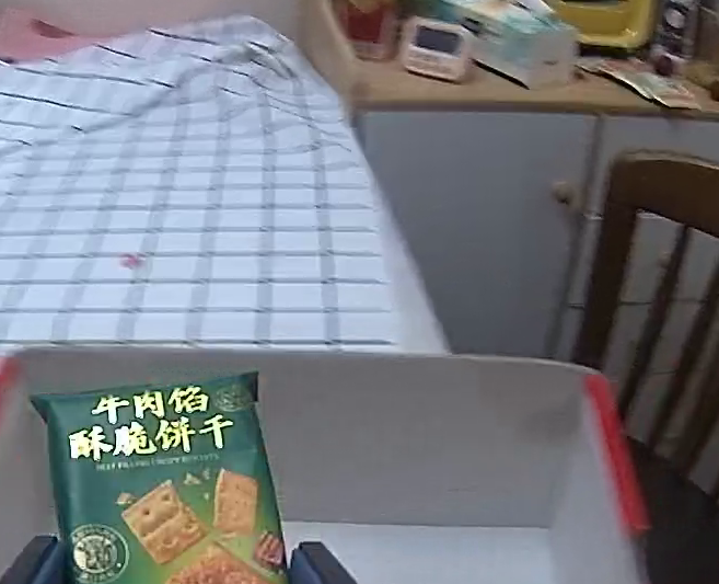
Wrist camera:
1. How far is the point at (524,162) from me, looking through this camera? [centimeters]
93.2 cm
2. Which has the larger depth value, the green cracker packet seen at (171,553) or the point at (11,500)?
the point at (11,500)
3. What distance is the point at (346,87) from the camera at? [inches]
33.9 in
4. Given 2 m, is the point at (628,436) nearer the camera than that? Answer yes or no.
yes
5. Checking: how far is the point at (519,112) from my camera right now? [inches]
35.3 in
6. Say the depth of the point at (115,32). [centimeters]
108.4 cm
